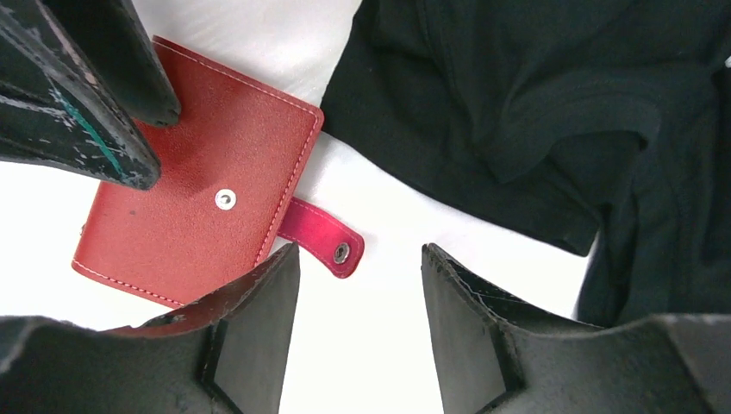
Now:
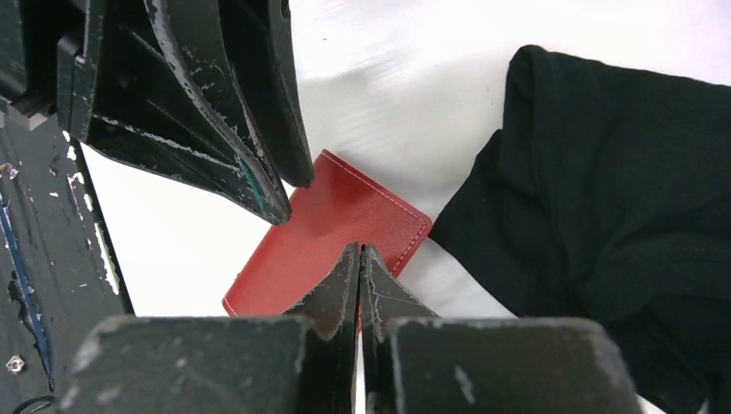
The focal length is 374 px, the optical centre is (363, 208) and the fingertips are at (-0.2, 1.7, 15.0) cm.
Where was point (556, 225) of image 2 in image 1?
[454, 84]
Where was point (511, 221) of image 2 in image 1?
[404, 89]
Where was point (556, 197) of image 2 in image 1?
[449, 51]
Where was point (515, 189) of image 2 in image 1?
[403, 50]
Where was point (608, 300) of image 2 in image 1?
[514, 157]
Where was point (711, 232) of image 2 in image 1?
[601, 63]
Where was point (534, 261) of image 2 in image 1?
[435, 131]
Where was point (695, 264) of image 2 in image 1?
[589, 100]
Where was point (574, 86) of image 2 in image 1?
out of view
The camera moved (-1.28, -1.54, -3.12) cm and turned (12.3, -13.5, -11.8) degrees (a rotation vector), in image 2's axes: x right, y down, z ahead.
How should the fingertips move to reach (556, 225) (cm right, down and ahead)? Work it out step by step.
In image 1: (454, 84)
Lens distortion: small
Corrected for the turn = (454, 84) rotated by (-12.3, 13.5, 11.8) degrees = (566, 192)
Shift in y = 192 − 225 = -33 px
Pixels from centre = 192 − 208 = -16 px
Depth = (focal length × move down − pixels from centre × move ahead) / shift = (374 × (-1.54) − (-16) × (-3.12)) / (-33) = (-575.96 − 49.92) / (-33) = -625.88 / (-33) = 19.0 cm
Right of the camera = (x − centre x) × depth / focal length = (556 − 363) × 19.0 / 374 = 9.8 cm
Down from the camera = (y − centre y) × depth / focal length = (225 − 208) × 19.0 / 374 = 0.9 cm
Offset = (right, down, depth) − fingertips = (9.8, 0.9, 19.0) − (-0.2, 1.7, 15.0) = (10.0, -0.8, 4.0) cm
If I closed now, would that point be between the fingertips? no
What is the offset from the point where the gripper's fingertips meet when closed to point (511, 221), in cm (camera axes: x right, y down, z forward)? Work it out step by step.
In image 1: (404, 89)
Lens distortion: small
Corrected for the turn = (404, 89) rotated by (-12.3, 13.5, 11.8) degrees = (510, 188)
Shift in y = 188 − 221 = -33 px
Pixels from centre = 188 − 208 = -20 px
Depth = (focal length × move down − pixels from centre × move ahead) / shift = (374 × (-1.54) − (-20) × (-3.12)) / (-33) = (-575.96 − 62.4) / (-33) = -638.36 / (-33) = 19.3 cm
Right of the camera = (x − centre x) × depth / focal length = (511 − 363) × 19.3 / 374 = 7.6 cm
Down from the camera = (y − centre y) × depth / focal length = (221 − 208) × 19.3 / 374 = 0.7 cm
Offset = (right, down, depth) − fingertips = (7.6, 0.7, 19.3) − (-0.2, 1.7, 15.0) = (7.8, -1.0, 4.3) cm
If I closed now, would that point be between the fingertips? no
